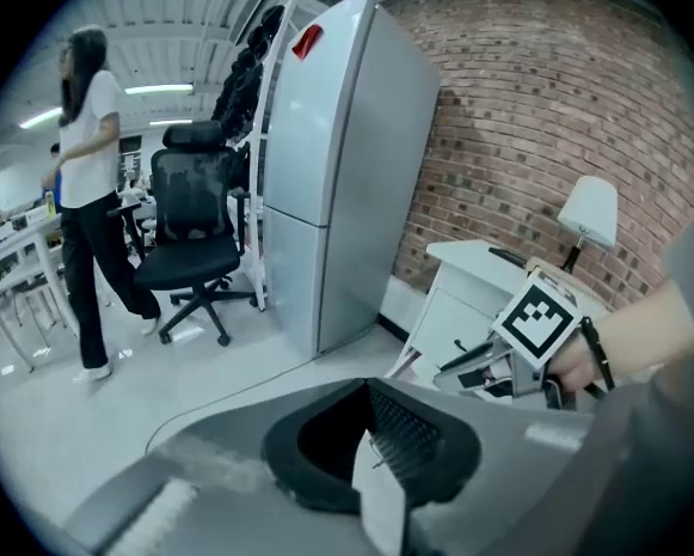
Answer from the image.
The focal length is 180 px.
(1) Where along the depth axis is the spot at pixel (443, 150), counting from the camera?
Solution: about 708 mm
(2) Is the spot at pixel (231, 403) nearer the camera than the spot at pixel (436, 167), or is it the reverse?
Solution: the spot at pixel (231, 403)
(3) how far the spot at pixel (202, 220) from the spot at pixel (443, 150)
Solution: about 1401 mm
(4) Could you estimate how far the spot at pixel (446, 163) is from the camera?
Solution: about 720 mm
